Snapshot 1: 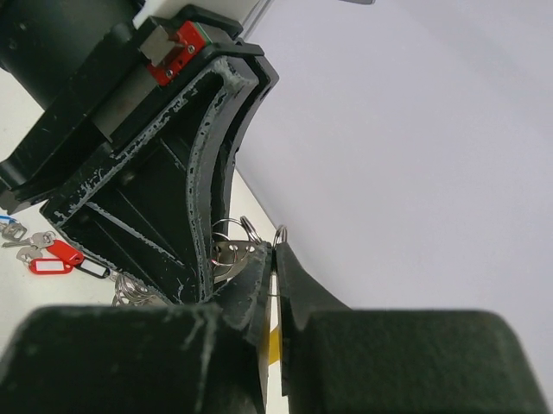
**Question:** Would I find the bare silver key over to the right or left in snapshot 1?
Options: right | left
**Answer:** left

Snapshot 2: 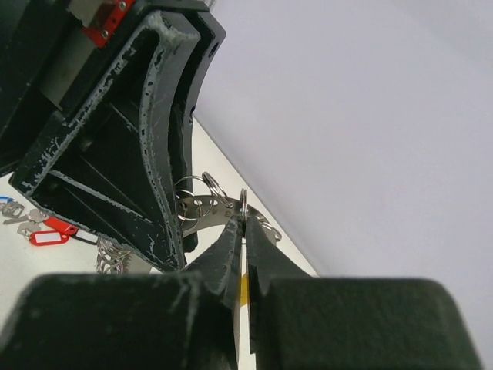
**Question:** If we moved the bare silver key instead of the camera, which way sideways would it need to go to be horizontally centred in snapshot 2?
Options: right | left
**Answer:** right

